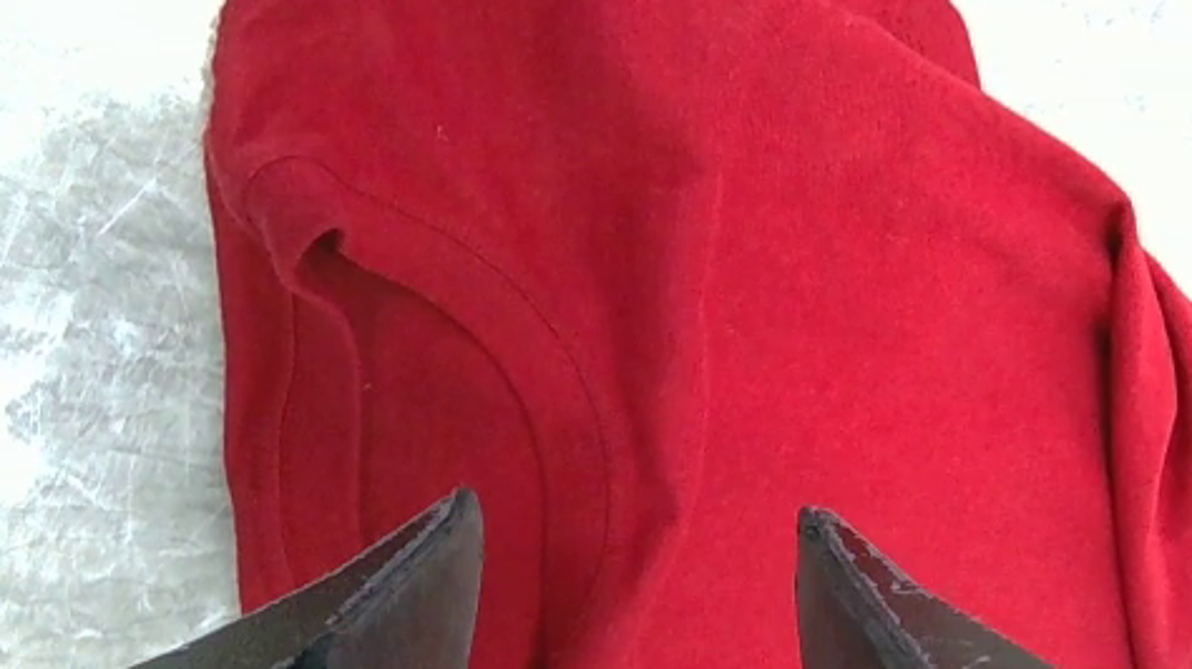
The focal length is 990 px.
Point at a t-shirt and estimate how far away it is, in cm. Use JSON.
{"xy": [637, 225], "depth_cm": 26.3}
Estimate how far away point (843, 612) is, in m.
0.109
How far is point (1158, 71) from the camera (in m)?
0.373
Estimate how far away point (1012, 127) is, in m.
0.316
